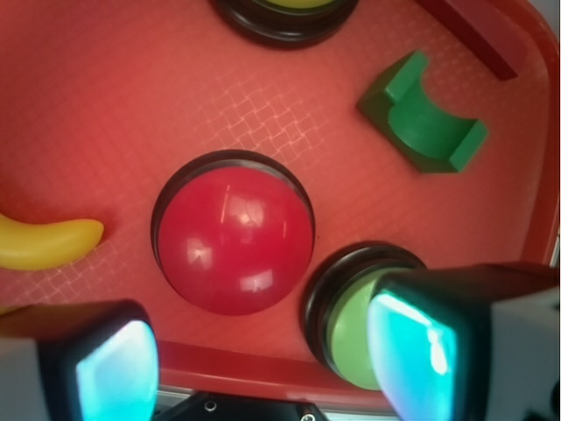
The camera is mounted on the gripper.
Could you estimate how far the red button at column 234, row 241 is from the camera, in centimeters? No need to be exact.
about 13 cm
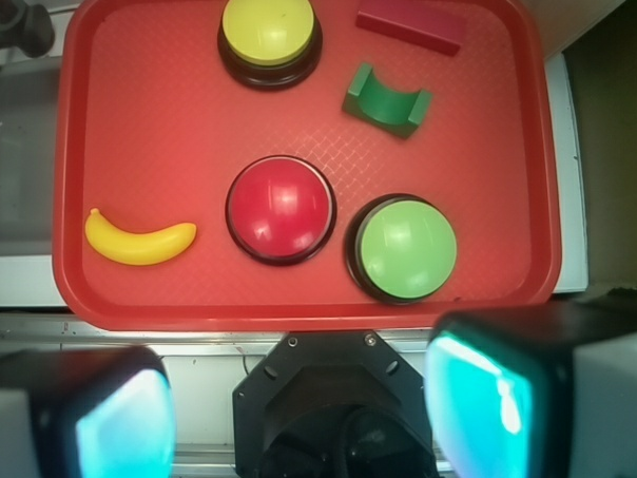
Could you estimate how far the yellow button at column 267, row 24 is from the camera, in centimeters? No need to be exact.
about 26 cm
